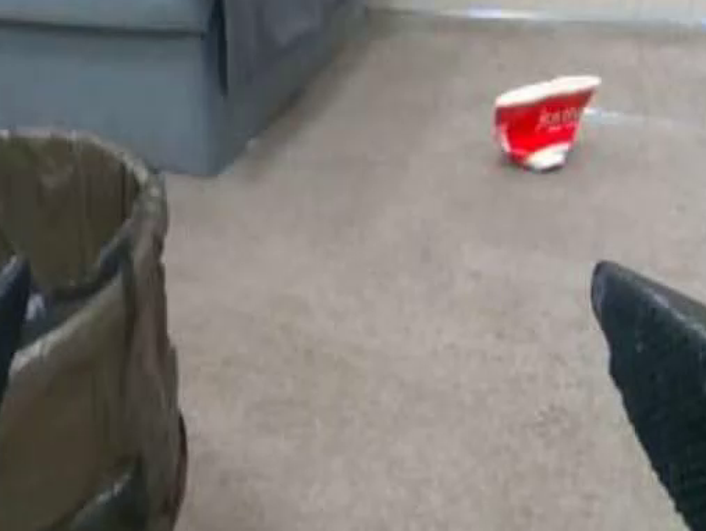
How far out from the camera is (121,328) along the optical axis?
1.011 feet

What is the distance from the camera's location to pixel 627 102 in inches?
47.05

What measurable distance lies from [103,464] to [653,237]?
740mm

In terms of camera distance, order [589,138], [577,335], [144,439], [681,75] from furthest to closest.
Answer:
[681,75]
[589,138]
[577,335]
[144,439]

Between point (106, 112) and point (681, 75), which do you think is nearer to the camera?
point (106, 112)

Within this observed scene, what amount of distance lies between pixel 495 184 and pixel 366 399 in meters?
0.412

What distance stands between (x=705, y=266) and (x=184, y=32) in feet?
2.186

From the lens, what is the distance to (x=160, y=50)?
95.3 cm

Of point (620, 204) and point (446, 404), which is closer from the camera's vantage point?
point (446, 404)

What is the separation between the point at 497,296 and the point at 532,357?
92 millimetres

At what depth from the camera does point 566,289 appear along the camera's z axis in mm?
802

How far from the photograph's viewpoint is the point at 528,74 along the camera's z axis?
131.3 centimetres

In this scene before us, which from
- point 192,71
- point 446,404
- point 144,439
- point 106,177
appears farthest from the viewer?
point 192,71

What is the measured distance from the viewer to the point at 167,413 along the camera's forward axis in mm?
379

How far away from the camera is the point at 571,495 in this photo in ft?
1.907

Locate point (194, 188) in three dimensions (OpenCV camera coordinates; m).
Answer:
(-0.236, -0.084, 0.998)

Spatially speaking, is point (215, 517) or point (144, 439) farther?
point (215, 517)

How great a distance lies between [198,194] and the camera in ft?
3.220

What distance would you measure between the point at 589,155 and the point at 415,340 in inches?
18.06

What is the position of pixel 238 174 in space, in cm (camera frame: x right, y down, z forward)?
(-17.3, -10.1, 102.5)

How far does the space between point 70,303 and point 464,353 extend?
49.0 cm

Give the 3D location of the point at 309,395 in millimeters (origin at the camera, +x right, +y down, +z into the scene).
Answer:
(-43, 96, 670)

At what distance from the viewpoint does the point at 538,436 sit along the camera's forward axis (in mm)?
631
